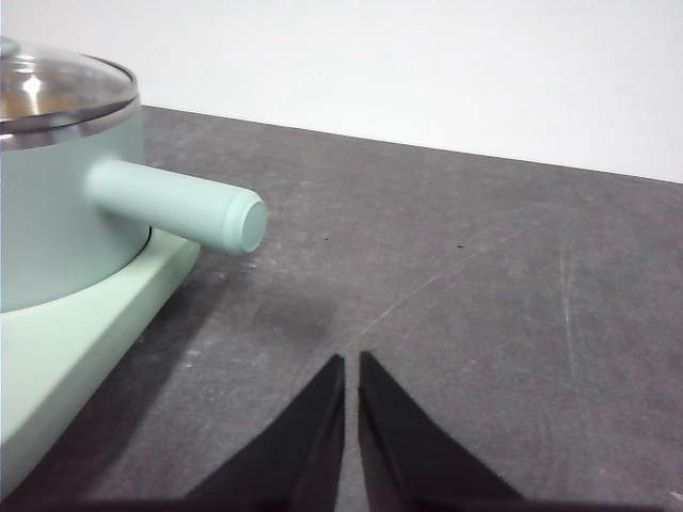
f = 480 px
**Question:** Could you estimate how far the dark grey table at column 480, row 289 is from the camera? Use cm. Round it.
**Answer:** ~40 cm.

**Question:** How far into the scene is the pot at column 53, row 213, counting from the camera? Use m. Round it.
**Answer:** ~0.22 m.

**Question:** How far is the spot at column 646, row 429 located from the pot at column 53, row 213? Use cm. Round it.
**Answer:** ~34 cm.

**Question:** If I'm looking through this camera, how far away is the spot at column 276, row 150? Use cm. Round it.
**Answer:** ~63 cm.

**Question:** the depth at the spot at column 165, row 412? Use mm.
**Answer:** ~261 mm.

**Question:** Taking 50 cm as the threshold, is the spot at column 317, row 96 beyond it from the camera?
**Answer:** Yes.

